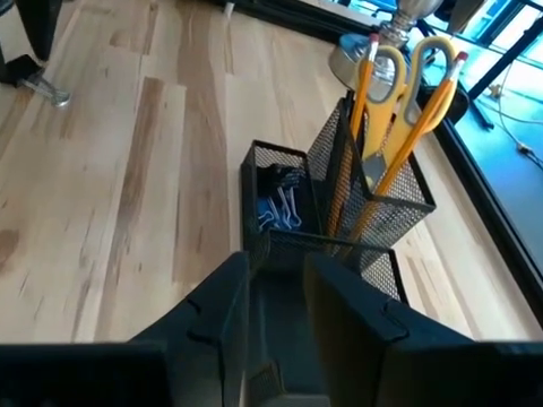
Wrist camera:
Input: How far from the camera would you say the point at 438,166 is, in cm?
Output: 48.8 cm
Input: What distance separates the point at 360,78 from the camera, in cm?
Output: 28.0 cm
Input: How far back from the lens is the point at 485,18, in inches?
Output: 142.2 in
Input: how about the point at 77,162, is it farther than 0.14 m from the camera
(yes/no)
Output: Yes
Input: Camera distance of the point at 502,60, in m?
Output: 3.032 m
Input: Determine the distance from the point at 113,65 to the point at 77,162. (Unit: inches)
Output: 5.5 in
